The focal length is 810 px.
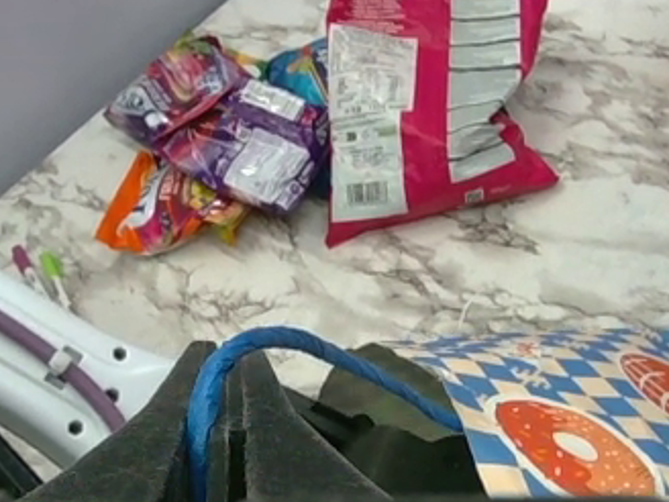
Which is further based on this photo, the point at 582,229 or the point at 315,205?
the point at 315,205

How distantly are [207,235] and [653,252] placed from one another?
0.38 metres

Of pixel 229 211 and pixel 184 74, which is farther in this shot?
pixel 184 74

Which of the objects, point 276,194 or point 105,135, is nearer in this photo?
point 276,194

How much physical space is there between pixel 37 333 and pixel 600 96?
0.57 meters

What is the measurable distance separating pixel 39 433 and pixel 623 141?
1.781 feet

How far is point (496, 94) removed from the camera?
2.160ft

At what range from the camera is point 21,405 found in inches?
11.69

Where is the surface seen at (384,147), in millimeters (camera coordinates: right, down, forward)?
(39, -83, 659)

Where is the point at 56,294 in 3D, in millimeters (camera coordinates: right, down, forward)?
(-265, 42, 741)

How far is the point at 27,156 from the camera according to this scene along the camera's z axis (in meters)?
0.91

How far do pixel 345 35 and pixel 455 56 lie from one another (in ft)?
0.31

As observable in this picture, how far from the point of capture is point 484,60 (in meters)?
0.69

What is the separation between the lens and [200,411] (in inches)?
4.10

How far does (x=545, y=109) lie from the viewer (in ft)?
2.40

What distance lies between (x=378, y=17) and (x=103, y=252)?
1.112 feet

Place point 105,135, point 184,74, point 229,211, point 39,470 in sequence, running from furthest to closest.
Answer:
point 105,135 > point 184,74 > point 229,211 > point 39,470

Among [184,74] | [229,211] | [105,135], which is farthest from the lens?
[105,135]

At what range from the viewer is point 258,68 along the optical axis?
2.847 ft

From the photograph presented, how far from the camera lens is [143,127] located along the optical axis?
793 mm

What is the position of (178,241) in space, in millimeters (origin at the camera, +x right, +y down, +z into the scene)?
(-142, -8, 720)

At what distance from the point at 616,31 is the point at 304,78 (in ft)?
0.96

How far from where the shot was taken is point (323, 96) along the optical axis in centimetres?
74.6
